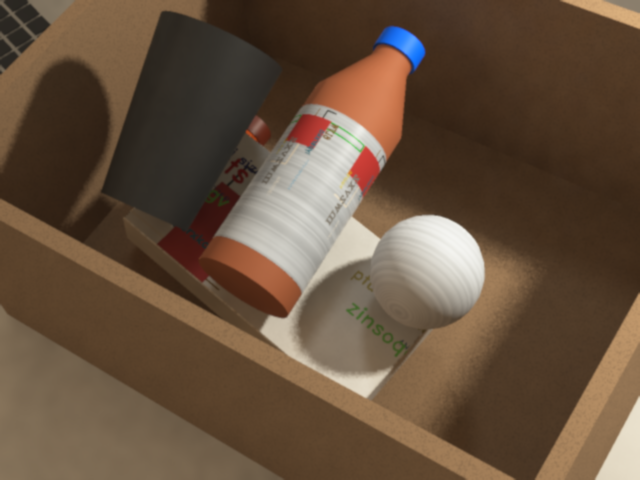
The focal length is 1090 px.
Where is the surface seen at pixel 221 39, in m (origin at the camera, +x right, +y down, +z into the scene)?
(-0.056, -0.113, 0.614)

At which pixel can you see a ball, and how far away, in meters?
(427,272), 0.603 meters

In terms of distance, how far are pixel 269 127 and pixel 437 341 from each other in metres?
0.224

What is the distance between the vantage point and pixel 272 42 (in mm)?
857

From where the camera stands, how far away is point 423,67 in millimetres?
771

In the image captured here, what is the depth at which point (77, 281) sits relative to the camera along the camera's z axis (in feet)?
1.977

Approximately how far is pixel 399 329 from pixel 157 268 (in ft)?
0.662

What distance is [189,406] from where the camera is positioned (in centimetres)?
67.3

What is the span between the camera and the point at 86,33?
0.692 metres

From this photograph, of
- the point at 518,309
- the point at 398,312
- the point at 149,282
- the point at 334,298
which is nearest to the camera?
the point at 149,282

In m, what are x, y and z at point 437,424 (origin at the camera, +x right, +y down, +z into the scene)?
(0.074, 0.116, 0.684)

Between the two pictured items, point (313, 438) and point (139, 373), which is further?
point (139, 373)

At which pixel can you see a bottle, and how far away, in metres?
(314, 179), 0.619 metres

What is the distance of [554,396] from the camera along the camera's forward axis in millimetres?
687

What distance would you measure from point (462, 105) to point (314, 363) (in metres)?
0.241

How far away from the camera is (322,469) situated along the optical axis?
611mm

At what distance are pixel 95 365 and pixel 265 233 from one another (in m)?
0.195

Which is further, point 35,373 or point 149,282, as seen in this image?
point 35,373

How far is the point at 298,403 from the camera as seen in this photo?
545 mm
